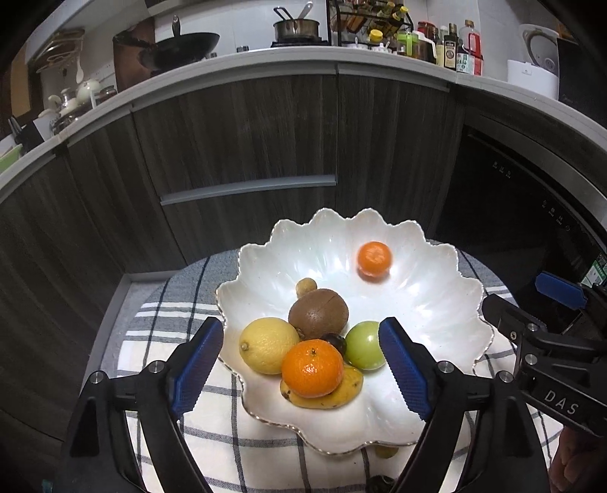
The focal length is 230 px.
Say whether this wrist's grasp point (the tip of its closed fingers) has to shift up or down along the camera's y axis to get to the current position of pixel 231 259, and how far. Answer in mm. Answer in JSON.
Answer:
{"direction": "up", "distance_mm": 32}

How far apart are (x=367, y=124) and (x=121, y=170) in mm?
790

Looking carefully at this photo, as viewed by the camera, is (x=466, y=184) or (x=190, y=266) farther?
(x=466, y=184)

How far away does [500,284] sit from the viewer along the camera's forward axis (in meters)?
0.283

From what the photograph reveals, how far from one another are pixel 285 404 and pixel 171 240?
2.641ft

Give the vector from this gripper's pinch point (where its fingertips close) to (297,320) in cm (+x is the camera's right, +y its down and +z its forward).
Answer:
(-0.2, 2.5, 8.7)

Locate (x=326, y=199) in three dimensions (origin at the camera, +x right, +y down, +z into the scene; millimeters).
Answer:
(82, -187, 732)

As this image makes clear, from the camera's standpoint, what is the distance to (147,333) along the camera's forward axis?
0.847 ft

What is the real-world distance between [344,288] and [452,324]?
0.147 m

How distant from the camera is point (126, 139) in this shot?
50.3 centimetres

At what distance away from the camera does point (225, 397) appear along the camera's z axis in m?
0.205

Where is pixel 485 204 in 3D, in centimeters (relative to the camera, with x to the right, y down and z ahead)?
(52.7, -15.1, 50.0)

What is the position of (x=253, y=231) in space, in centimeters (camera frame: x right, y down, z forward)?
(-16.2, -9.2, 79.7)

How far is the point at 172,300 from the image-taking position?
0.302m

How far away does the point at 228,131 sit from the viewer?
0.560 meters

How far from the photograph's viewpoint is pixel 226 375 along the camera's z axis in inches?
8.85

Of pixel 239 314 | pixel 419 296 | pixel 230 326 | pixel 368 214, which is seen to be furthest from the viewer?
pixel 368 214

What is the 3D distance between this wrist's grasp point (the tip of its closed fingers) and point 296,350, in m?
0.047

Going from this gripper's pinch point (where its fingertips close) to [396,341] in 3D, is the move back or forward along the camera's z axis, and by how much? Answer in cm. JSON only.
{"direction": "back", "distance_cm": 3.9}

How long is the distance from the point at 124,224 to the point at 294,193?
672 millimetres

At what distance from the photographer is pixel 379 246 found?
0.286 m

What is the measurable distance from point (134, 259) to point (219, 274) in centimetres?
79.1

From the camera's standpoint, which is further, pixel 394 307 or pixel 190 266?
pixel 190 266

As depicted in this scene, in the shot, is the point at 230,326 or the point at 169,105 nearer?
the point at 230,326

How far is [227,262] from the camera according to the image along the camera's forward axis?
0.355 meters

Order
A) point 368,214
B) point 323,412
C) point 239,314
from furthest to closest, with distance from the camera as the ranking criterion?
1. point 368,214
2. point 239,314
3. point 323,412

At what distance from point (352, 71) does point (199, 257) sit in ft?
2.726
